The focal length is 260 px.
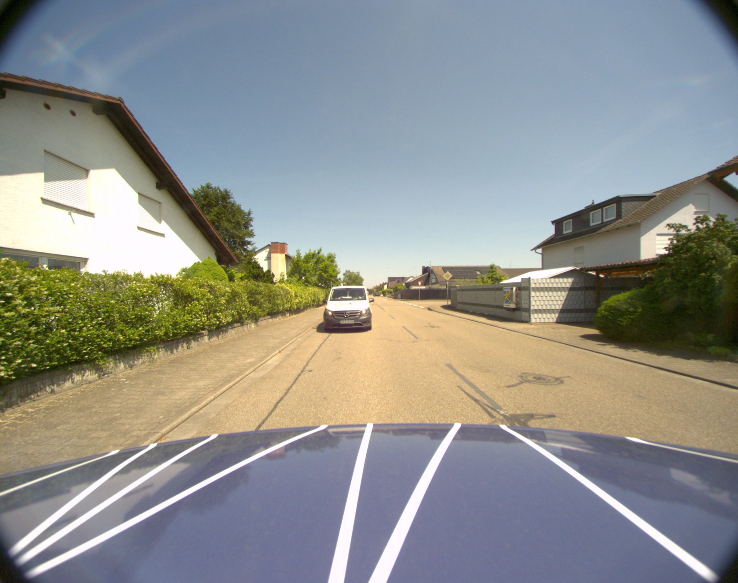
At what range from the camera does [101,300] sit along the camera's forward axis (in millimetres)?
4646

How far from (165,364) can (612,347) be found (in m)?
11.8

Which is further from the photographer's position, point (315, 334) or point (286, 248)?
point (286, 248)

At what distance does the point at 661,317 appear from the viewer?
6.64 m

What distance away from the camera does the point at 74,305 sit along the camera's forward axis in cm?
392

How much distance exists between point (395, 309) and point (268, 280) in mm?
11677

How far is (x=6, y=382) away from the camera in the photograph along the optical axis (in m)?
3.15

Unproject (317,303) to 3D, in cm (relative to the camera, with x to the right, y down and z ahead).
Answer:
(-511, 85, 2514)

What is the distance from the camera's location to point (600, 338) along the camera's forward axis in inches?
307

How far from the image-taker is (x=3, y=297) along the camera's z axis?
3166mm

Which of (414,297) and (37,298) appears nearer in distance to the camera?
(37,298)

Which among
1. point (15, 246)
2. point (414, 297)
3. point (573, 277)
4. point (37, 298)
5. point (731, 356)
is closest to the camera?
point (37, 298)

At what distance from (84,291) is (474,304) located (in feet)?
59.0

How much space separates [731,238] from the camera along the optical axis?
228 inches

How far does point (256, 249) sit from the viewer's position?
3463cm

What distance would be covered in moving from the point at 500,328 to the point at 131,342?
12131 mm

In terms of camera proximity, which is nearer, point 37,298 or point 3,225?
point 37,298

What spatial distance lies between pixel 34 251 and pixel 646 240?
91.8ft

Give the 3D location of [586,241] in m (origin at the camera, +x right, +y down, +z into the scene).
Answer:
(17.10, -4.20, 20.47)

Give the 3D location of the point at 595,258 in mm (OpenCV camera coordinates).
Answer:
(17102, -2731, 19676)

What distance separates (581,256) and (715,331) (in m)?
15.9

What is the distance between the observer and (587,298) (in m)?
11.8

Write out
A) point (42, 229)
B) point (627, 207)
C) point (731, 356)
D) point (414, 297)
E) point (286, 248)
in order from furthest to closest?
point (414, 297) → point (286, 248) → point (627, 207) → point (42, 229) → point (731, 356)
